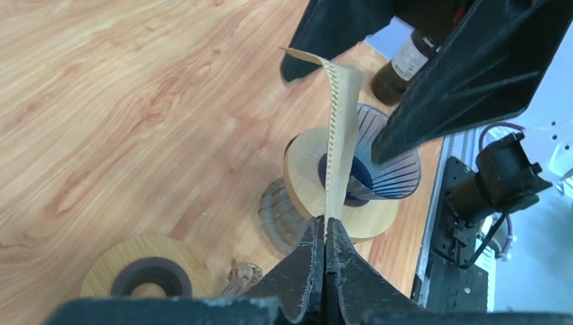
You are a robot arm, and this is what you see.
As far as I can tell, point 365,66 is 26 inches from the camera.
Measured from the camera, the farther of point 554,227 and point 461,225 is point 554,227.
The range from the camera to point 195,71 is 20 inches.
Point 520,148 lies at roughly 18 inches from the camera.
